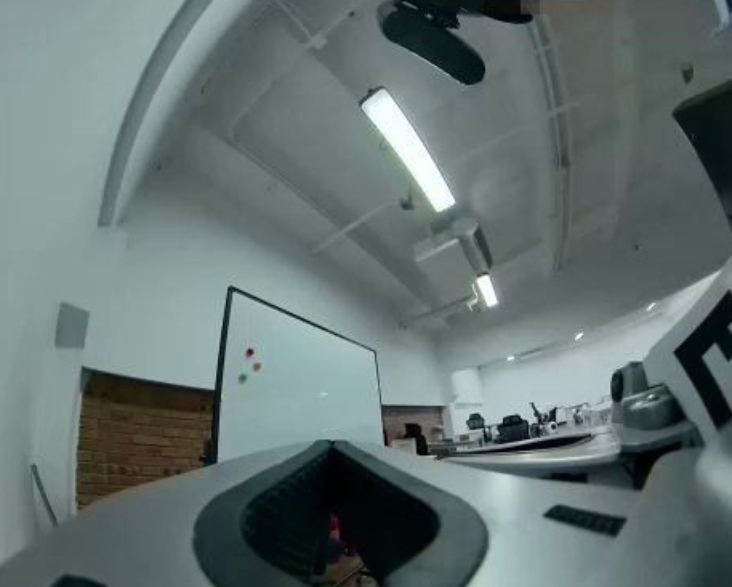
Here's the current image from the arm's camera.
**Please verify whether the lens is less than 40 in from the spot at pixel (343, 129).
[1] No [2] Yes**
[1]

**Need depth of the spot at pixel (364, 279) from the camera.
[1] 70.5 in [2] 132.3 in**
[2]

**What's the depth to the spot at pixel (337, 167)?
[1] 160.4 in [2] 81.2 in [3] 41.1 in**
[2]

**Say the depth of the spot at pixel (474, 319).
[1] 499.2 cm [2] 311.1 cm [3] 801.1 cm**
[1]

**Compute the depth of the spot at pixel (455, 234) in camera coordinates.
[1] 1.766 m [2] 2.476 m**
[2]

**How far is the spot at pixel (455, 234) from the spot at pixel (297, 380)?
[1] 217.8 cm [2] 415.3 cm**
[1]

